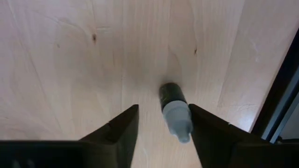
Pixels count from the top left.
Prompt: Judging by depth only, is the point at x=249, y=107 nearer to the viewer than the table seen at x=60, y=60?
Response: No.

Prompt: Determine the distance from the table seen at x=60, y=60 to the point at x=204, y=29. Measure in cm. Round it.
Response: About 10 cm.

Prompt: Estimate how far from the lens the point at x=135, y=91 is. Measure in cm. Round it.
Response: About 12 cm.

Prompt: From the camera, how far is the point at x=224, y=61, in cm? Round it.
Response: About 11 cm.

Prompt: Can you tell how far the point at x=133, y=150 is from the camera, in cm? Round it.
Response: About 9 cm.

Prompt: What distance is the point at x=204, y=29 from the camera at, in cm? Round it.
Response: About 10 cm.

